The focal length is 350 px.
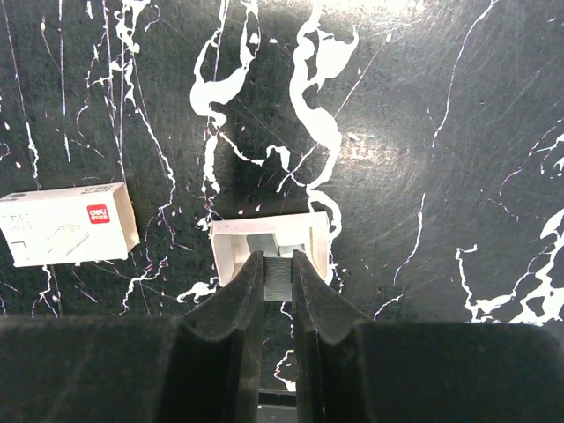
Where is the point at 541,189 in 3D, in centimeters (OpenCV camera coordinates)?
(12.3, -1.2, 16.2)

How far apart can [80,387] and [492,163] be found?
0.173 meters

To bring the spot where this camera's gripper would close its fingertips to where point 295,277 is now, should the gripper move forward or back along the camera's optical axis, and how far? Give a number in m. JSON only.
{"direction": "back", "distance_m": 0.034}

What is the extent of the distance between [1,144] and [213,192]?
0.301 ft

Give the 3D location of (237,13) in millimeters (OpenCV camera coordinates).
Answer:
(-17, -74, 126)

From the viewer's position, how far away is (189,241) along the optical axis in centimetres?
17.1

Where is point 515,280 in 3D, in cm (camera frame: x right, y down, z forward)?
(12.8, 3.6, 18.8)

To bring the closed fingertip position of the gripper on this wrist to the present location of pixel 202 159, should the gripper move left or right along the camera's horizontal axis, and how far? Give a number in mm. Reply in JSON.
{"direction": "left", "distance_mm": 34}

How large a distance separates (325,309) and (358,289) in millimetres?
108

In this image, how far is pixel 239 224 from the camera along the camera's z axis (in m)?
0.163

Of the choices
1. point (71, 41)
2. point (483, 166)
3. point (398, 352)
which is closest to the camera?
point (398, 352)

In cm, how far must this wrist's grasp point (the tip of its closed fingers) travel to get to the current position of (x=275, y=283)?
1.3

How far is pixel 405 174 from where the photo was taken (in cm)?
15.7

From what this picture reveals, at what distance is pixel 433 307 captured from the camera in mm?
195

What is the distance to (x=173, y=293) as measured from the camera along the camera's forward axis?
0.186 m

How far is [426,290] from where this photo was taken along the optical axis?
0.621ft

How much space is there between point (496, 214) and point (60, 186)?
0.678ft

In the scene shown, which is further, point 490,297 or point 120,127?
point 490,297

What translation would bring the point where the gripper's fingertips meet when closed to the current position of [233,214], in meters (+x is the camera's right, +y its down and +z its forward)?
(-0.022, -0.020, 0.015)

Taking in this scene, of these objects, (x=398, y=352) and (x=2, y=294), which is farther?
(x=2, y=294)

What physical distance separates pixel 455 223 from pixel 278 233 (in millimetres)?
87

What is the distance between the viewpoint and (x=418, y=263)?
18.1cm

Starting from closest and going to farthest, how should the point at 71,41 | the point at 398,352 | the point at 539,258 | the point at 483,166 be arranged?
the point at 398,352 < the point at 71,41 < the point at 483,166 < the point at 539,258

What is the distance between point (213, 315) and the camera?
0.080 m

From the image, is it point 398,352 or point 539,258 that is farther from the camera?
point 539,258

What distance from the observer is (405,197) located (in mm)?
163

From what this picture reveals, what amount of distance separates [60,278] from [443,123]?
0.202 metres
